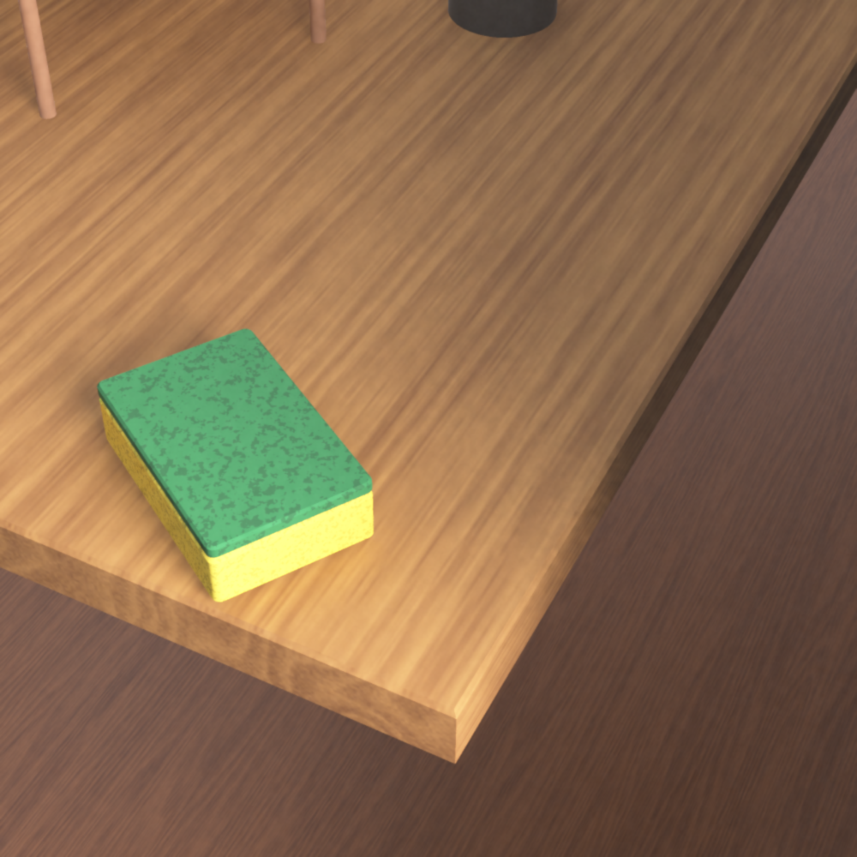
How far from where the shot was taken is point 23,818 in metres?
1.44

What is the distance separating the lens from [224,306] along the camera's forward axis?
2.250 feet

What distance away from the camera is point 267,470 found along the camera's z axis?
1.873 ft

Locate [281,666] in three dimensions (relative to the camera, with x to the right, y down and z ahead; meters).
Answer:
(-0.052, 0.084, 0.563)

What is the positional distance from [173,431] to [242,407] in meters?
0.03

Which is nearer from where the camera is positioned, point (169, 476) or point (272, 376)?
point (169, 476)

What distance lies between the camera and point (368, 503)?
0.57m

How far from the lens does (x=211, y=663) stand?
156.6 centimetres

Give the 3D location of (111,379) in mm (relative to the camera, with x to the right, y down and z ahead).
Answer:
(-121, -19, 606)

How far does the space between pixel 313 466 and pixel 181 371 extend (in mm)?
74

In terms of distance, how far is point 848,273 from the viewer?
2.02m

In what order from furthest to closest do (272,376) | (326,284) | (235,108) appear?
1. (235,108)
2. (326,284)
3. (272,376)

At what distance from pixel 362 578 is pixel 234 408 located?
8.1 centimetres

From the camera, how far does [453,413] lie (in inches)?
25.10

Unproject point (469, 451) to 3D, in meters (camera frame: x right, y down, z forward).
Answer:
(0.016, 0.009, 0.622)

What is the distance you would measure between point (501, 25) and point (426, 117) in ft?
0.29

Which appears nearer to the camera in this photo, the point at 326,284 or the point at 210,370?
the point at 210,370

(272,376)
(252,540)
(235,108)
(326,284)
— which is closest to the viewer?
(252,540)

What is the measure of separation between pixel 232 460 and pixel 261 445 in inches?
0.50

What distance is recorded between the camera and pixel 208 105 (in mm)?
802

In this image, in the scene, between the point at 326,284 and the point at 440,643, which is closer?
the point at 440,643

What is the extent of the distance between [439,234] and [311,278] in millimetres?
66

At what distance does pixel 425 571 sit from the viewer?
0.58 meters
